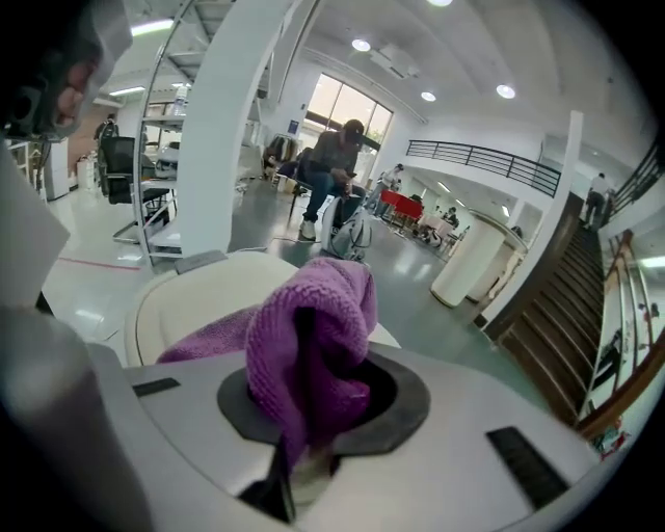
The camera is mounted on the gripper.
For this image, determine the depth of pixel (395, 203). Answer: roughly 3.38 metres
camera to pixel (449, 203) distance pls Answer: roughly 5.67 metres
Give the depth of pixel (397, 153) relative to the camera. Answer: roughly 5.79 metres
